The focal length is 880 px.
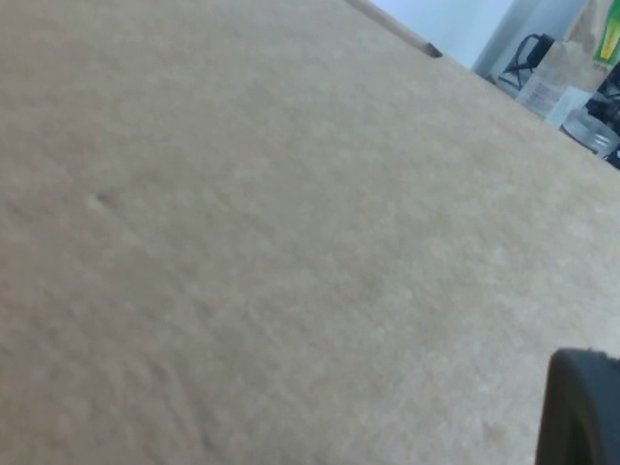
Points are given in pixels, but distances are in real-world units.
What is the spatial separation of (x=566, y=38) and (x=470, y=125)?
111.4 centimetres

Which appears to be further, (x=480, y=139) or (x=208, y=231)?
(x=480, y=139)

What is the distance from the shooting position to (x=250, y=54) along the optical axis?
0.253 metres

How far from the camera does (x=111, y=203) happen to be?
174 millimetres

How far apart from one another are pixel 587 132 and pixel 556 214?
3.687ft

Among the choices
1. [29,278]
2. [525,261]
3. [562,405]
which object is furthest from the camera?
[525,261]

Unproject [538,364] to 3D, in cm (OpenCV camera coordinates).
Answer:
(4.8, 2.8, 19.2)

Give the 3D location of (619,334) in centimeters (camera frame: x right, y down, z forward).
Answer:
(7.3, 2.4, 21.6)

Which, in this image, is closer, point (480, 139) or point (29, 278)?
point (29, 278)

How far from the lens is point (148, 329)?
0.151 meters

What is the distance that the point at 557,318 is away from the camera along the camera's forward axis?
210 millimetres

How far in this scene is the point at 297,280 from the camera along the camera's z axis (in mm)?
180

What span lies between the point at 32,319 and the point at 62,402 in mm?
17

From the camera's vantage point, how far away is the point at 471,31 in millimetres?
1145

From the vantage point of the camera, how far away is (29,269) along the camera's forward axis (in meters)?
0.150

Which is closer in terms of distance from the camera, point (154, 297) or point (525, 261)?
point (154, 297)

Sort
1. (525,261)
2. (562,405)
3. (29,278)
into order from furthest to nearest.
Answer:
(525,261)
(29,278)
(562,405)

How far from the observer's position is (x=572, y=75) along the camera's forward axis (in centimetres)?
132.7

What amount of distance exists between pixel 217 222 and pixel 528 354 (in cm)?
7.2

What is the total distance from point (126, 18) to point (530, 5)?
1.120 metres

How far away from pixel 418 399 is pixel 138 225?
0.207 ft

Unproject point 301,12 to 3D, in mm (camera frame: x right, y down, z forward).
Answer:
(-3, -73, 295)

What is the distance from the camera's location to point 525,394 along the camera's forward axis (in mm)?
182
